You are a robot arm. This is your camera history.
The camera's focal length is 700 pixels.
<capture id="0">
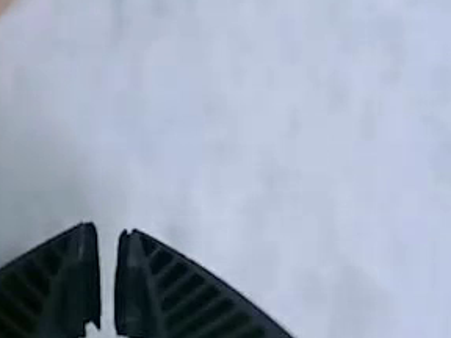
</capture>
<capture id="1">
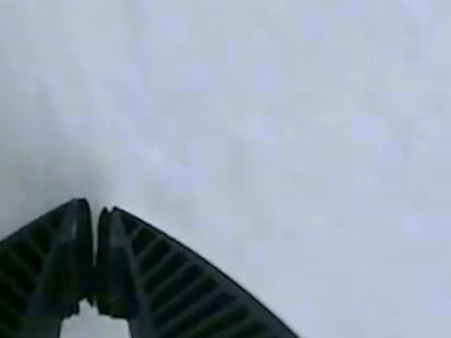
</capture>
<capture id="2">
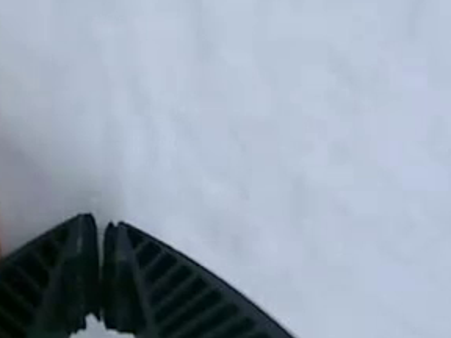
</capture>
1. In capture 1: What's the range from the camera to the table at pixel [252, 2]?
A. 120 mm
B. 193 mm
A.
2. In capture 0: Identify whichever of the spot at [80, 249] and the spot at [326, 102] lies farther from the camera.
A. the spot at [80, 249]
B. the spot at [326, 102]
B.
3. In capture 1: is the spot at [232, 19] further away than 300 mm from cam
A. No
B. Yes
A.
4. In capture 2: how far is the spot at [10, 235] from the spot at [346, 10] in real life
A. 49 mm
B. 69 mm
B.
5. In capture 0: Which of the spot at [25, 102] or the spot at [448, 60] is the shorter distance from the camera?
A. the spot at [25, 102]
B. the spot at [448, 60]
A.
